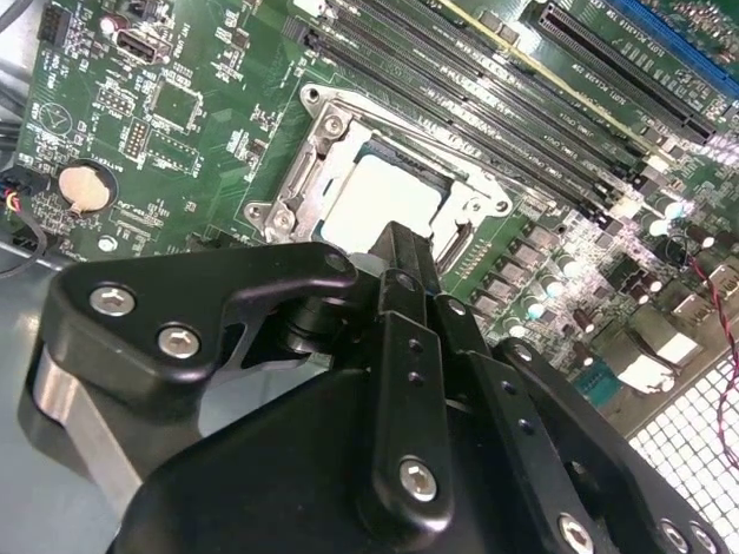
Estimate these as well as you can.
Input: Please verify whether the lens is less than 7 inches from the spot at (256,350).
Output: Yes
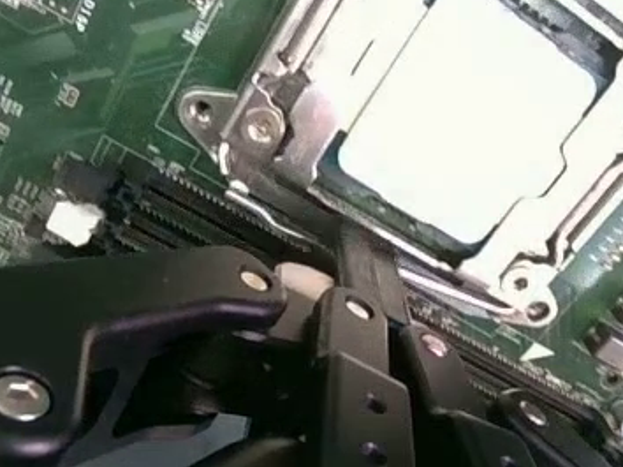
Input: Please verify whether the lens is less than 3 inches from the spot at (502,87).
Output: No
